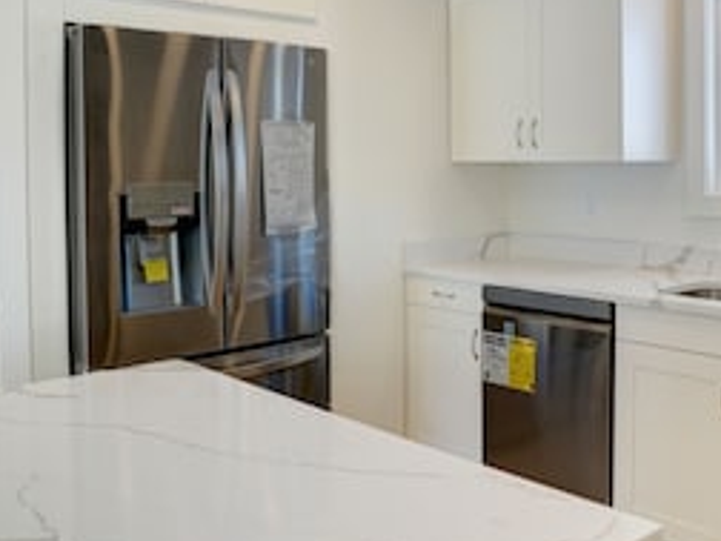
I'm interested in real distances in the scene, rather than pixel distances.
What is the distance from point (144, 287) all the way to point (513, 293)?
1277 millimetres

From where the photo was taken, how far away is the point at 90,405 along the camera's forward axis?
1.82 m

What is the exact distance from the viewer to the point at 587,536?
1.12 m

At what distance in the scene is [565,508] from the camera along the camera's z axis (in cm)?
122

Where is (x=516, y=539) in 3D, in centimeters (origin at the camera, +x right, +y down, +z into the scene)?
(20, 33, 112)

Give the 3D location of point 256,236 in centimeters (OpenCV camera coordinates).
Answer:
(-35, -13, 326)

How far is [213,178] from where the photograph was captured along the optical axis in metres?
3.11

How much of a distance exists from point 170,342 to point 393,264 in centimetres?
106

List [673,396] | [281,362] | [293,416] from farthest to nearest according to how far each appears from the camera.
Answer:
[281,362] > [673,396] > [293,416]

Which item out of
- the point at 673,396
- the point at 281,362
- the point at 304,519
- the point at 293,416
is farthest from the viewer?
the point at 281,362

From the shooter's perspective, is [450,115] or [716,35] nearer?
[716,35]

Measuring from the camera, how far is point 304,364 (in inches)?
136

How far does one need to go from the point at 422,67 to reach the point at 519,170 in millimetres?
728

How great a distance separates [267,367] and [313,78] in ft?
3.52

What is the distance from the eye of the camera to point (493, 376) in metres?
3.43

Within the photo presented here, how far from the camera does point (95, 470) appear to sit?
145 centimetres

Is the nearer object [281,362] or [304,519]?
[304,519]

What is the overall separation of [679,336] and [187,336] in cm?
161

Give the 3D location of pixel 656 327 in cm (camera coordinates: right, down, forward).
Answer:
(98, 19, 287)

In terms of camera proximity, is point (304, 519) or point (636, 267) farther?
point (636, 267)

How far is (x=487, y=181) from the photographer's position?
4135mm

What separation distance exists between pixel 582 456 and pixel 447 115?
1601 mm

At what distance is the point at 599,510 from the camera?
1206 mm
